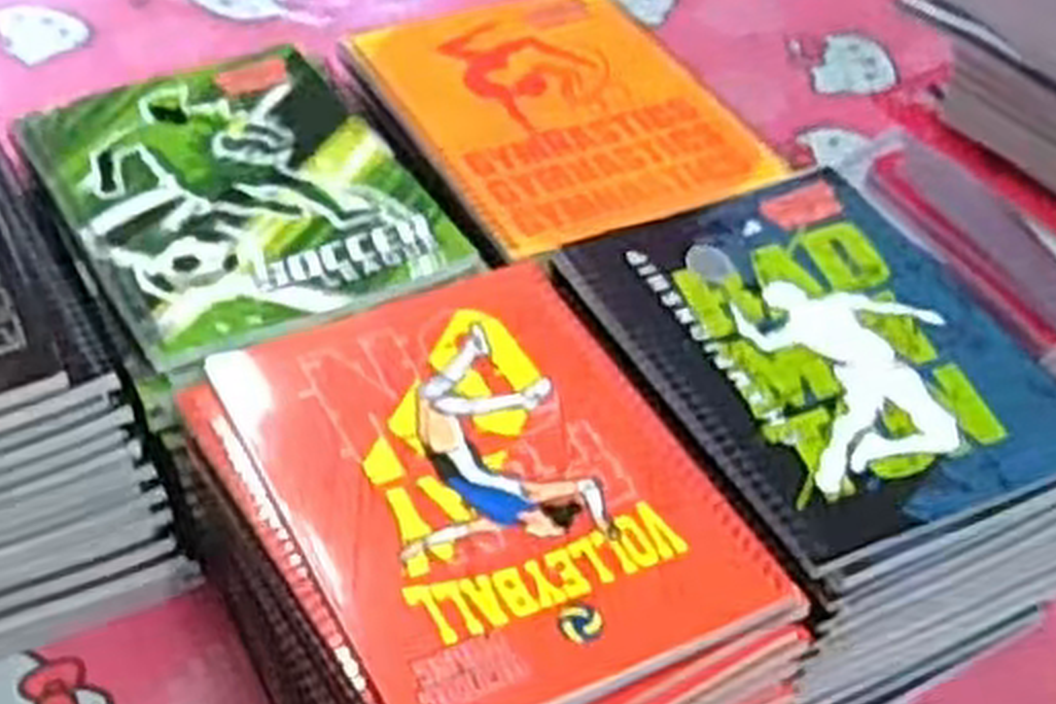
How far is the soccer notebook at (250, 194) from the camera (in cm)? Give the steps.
Opposite edges: (20, 125), (483, 265)
Actual size ≈ 22.3 cm
Size in pixels = √((483 - 20)² + (265 - 125)²) = 484 px
Focal length ≈ 1270 px
Depth = focal length × actual size / size in pixels = 1270 × 22.3 / 484 = 58.5 cm
